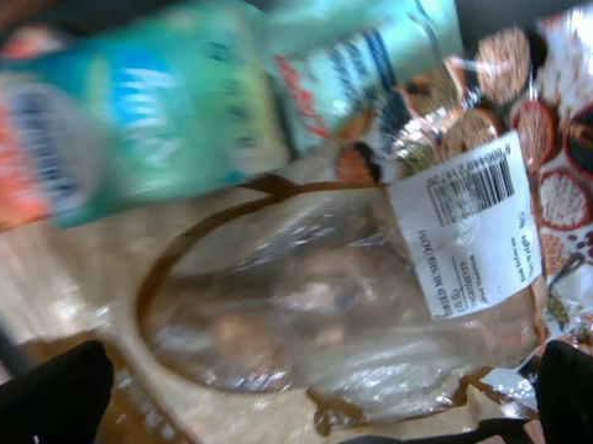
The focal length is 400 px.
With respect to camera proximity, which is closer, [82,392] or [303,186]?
[82,392]

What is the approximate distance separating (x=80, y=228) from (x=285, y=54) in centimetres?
9.3

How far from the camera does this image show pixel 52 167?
116 mm

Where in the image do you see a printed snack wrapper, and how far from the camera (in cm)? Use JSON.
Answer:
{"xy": [570, 148], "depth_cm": 11.1}

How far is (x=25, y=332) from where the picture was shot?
16.3 centimetres

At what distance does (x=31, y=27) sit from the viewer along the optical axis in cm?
14.3

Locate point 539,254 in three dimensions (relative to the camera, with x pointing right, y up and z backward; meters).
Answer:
(0.077, -0.010, -0.125)

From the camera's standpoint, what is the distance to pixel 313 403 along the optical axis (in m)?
0.159

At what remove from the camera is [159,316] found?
13.8 centimetres

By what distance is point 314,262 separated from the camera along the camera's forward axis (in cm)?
13.0

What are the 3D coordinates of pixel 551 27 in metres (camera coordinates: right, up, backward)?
(0.065, 0.049, -0.099)

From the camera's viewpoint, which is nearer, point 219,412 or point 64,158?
point 64,158

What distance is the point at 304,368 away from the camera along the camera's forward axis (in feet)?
0.475

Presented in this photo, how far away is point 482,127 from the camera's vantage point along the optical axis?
110 mm

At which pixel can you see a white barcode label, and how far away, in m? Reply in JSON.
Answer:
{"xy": [471, 222], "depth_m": 0.116}

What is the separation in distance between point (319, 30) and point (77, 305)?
0.420ft

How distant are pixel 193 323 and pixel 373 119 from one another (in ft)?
0.294

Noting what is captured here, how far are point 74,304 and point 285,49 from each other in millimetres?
116

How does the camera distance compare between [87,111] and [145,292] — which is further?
[145,292]
